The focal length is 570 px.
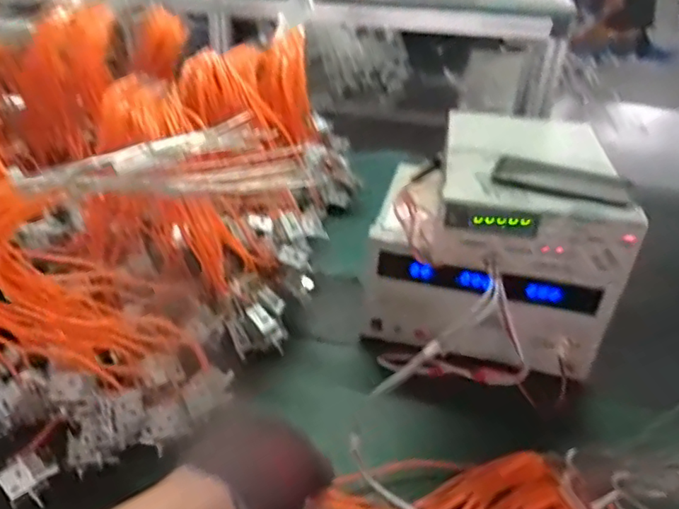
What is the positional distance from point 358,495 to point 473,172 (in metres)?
0.390

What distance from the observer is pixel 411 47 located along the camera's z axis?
2200mm

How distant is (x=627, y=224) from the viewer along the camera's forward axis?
0.601m

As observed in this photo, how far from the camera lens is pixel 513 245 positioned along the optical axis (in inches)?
24.92

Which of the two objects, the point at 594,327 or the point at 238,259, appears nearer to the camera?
the point at 594,327

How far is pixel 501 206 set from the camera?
0.619m

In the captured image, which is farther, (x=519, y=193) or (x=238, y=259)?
(x=238, y=259)

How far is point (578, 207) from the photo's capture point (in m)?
0.611

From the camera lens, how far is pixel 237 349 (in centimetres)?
75.2

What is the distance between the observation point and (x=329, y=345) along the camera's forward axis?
2.671ft

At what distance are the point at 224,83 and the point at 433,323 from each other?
44.5 centimetres

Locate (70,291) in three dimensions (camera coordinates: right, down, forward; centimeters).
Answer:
(-28.6, 3.9, 58.9)

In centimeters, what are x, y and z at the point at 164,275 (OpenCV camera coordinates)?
(-24.6, 2.9, 78.4)

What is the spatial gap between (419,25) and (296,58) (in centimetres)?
69.1

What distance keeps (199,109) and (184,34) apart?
0.305m

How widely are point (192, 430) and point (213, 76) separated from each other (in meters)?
0.482

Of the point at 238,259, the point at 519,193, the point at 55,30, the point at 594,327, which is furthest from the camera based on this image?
the point at 55,30

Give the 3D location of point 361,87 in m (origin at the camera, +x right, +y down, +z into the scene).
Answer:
(0.069, -0.540, 1.846)

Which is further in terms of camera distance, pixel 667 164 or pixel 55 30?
pixel 667 164

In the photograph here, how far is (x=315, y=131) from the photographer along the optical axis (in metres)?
1.058

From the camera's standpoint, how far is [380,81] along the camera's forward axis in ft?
6.256

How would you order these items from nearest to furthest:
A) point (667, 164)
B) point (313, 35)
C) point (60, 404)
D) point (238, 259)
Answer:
point (60, 404) → point (238, 259) → point (667, 164) → point (313, 35)

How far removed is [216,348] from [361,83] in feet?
4.364
